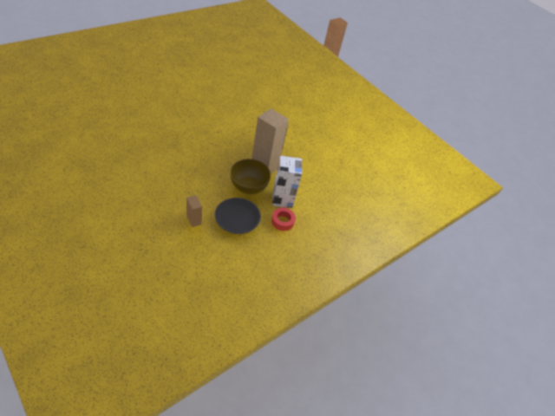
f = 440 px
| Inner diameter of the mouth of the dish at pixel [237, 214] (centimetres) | 9.3 |
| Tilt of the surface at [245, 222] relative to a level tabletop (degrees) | 0 |
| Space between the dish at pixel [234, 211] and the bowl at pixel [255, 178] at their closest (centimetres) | 1.5 |
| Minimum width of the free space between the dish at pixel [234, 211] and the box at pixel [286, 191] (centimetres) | 4.1 |
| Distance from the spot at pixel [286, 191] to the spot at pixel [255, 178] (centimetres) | 11.6 |
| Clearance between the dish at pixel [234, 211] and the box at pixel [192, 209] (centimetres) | 2.9 |
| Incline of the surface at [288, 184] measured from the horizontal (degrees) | 90 |
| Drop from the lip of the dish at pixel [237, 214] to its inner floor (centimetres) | 1.1 |
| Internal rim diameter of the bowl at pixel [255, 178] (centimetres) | 9.0 |
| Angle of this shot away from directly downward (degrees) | 41 |
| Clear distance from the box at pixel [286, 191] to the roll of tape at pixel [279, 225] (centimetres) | 1.7 |
